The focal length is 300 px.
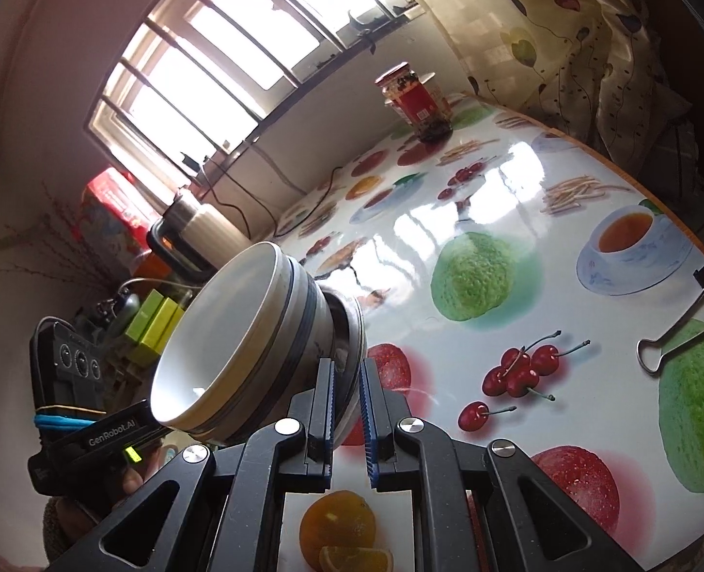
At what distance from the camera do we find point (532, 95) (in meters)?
0.39

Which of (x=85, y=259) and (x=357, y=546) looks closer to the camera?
(x=357, y=546)

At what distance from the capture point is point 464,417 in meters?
0.15

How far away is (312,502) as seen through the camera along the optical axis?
0.17 metres

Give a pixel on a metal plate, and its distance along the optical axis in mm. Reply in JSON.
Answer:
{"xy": [354, 329], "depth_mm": 141}

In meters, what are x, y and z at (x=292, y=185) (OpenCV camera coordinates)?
(-0.156, -0.267, 0.752)

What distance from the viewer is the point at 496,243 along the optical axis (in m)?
0.22

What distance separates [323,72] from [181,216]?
45.7 cm

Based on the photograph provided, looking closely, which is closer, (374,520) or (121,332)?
(374,520)

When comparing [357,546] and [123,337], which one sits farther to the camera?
[123,337]

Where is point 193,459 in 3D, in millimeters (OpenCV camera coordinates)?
(-41, 45, 60)

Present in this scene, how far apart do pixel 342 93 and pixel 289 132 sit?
0.544ft

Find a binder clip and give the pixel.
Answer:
(680, 329)

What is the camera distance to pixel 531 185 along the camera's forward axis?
224mm

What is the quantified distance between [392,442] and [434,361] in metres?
0.13

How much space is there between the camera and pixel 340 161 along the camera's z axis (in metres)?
0.70

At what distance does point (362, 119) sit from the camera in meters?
0.63

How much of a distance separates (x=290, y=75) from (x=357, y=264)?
0.55 meters

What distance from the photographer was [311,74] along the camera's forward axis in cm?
57.8
